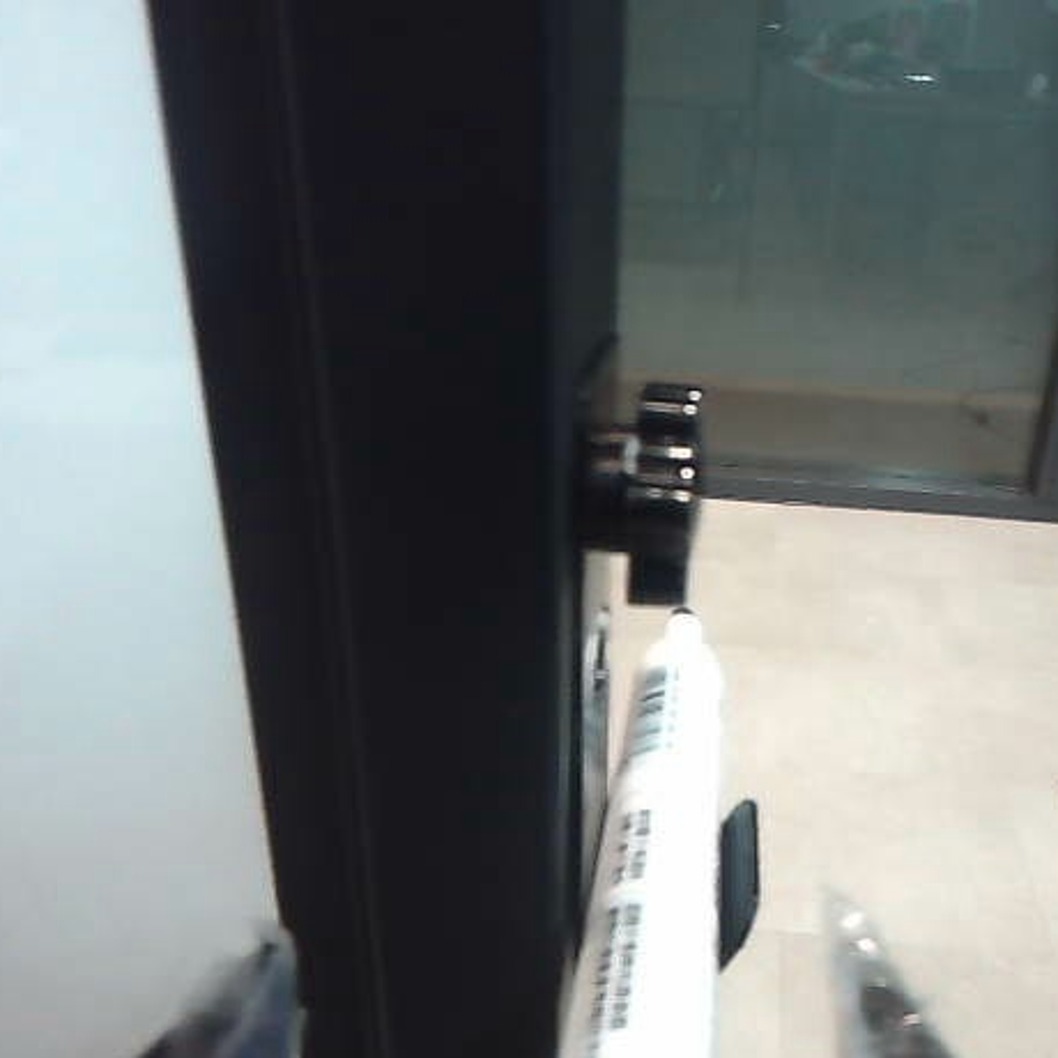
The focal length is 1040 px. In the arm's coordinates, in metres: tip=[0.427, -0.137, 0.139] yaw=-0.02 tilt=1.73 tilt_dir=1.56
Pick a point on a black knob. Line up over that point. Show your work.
Black knob: at (647, 491)
Where the gripper would land: (561, 955)
Gap right in the image ≈ 0.005 m
Gap up in the image ≈ 0.014 m
Image right, in the arm's axes = (cos(yaw), sin(yaw)) = (cos(-0.02), sin(-0.02)) = (1.000, -0.020)
Image up, in the arm's axes = (-sin(yaw), cos(yaw)) = (0.020, 1.000)
Move = gap right × image right + gap up × image up = 0.005 × (1.000, -0.020) + 0.014 × (0.020, 1.000) = (0.005, 0.014) m
New position = tip + move = (0.427, -0.137) + (0.005, 0.014) = (0.432, -0.123) m
Distance to move = √(0.005² + 0.014²) = 0.015 m
Lined up already (within 0.02 m)? 0.015 < 0.02, so yes
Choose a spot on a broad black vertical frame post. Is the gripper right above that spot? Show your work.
Broad black vertical frame post: at (396, 530)
Where the gripper would land: (561, 955)
Gap right in the image ≈ -0.016 m
Gap up in the image ≈ 0.007 m
Image right, in the arm's axes = (cos(yaw), sin(yaw)) = (cos(-0.02), sin(-0.02)) = (1.000, -0.020)
Image up, in the arm's axes = (-sin(yaw), cos(yaw)) = (0.020, 1.000)
Move = gap right × image right + gap up × image up = -0.016 × (1.000, -0.020) + 0.007 × (0.020, 1.000) = (-0.016, 0.007) m
New position = tip + move = (0.427, -0.137) + (-0.016, 0.007) = (0.411, -0.130) m
Distance to move = √((-0.016)² + 0.007²) = 0.017 m
Lined up (within 0.02 m)? 0.017 < 0.02, so yes
